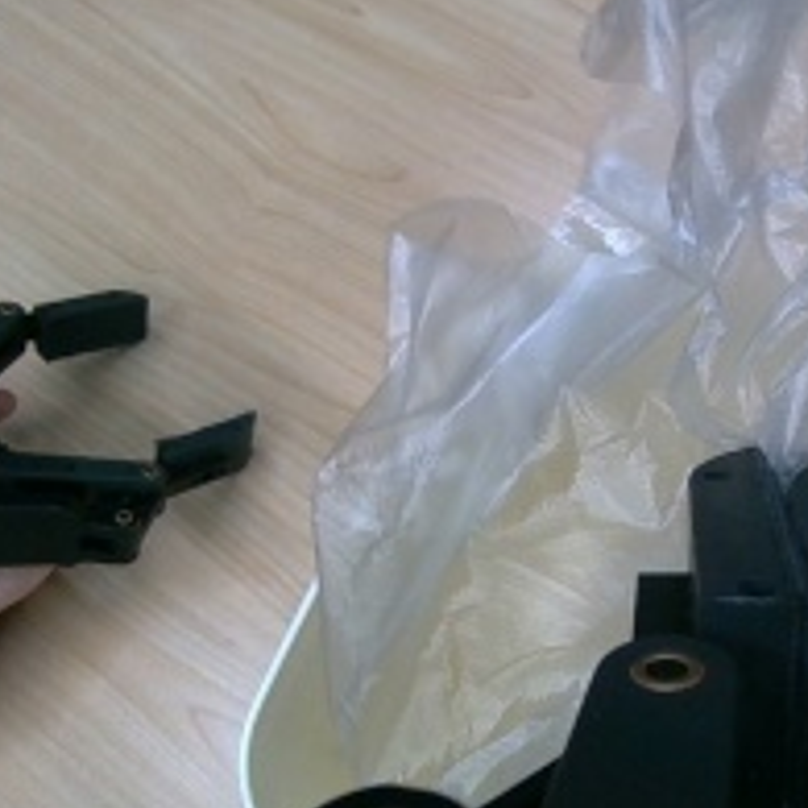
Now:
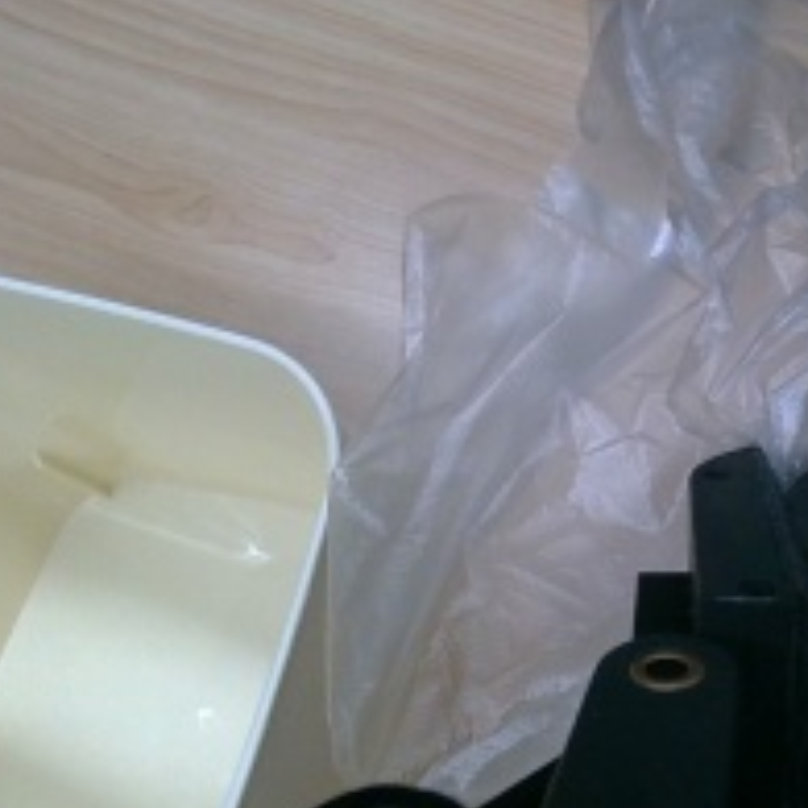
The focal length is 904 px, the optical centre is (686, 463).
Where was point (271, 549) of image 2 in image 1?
hidden
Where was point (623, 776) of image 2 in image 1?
on the gripper
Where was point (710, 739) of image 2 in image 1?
on the gripper
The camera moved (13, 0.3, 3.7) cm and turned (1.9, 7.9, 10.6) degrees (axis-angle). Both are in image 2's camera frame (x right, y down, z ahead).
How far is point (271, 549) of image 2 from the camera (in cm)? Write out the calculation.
In image 1: hidden, so can't triangulate
Depth by eye ≈ 29.6 cm
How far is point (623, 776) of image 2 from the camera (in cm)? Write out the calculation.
In image 1: it moves with the camera, so can't triangulate
Depth by eye ≈ 6.1 cm
